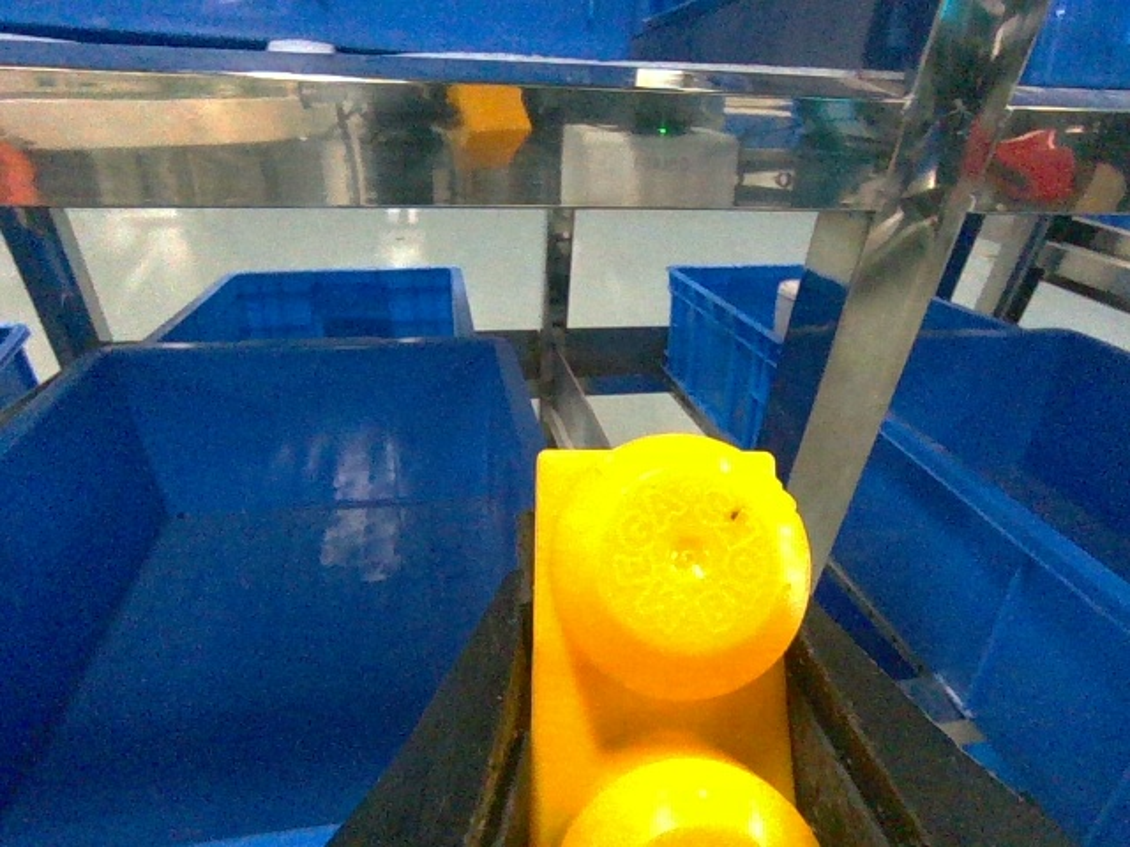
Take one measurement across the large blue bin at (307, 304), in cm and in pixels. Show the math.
True size ≈ 32.9 cm
Endpoints: (185, 307), (466, 302)
Size in the image = sqrt((466 - 185)^2 + (307 - 302)^2) = 281 px
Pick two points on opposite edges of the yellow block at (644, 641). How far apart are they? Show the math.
True size ≈ 2.7 cm
Endpoints: (534, 641), (790, 641)
Size in the image = 790 - 534 = 256 px
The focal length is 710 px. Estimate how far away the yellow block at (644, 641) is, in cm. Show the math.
Depth = focal length * true size / size in the image = 710 * 2.7 / 256 = 7.5 cm
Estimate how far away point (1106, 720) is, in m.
0.398
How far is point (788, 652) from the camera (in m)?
0.078
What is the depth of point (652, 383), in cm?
119.1
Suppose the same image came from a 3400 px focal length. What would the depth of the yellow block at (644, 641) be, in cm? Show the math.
Depth = focal length * true size / size in the image = 3400 * 2.7 / 256 = 35.9 cm
